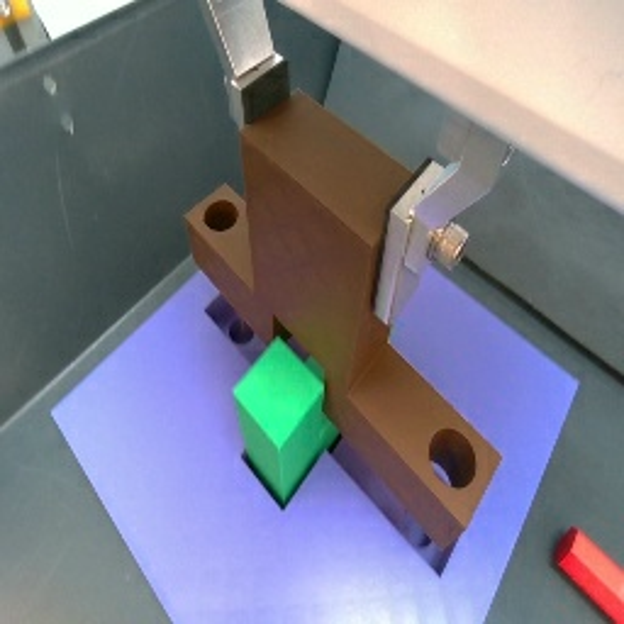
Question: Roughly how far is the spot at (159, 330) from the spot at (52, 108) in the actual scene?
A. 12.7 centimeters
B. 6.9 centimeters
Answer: A

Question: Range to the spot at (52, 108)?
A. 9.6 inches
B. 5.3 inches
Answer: A

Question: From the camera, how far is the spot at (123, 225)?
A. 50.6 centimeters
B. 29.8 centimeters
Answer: B

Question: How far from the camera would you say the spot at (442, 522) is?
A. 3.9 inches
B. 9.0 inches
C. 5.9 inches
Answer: C

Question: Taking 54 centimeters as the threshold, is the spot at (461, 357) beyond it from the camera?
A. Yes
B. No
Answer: B

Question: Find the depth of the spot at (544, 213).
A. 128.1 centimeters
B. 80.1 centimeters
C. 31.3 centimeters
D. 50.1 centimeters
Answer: C

